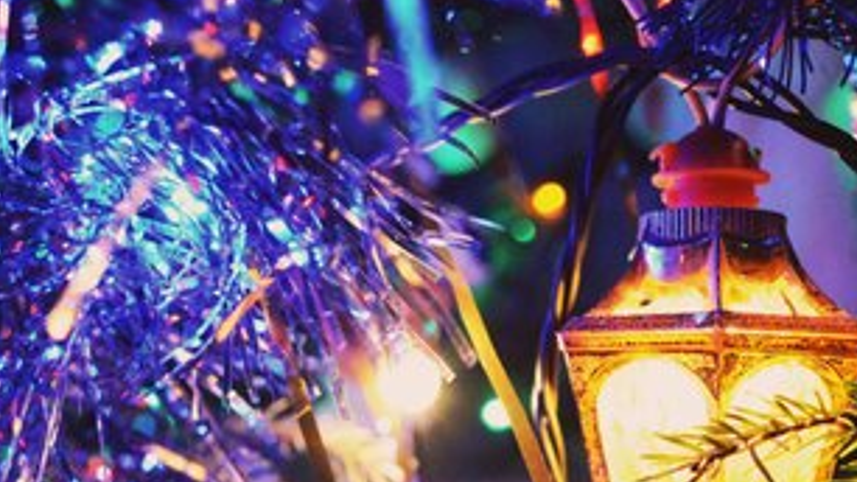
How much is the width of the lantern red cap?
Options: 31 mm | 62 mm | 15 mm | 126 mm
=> 15 mm
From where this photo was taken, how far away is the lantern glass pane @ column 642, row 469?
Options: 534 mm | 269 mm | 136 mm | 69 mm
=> 269 mm
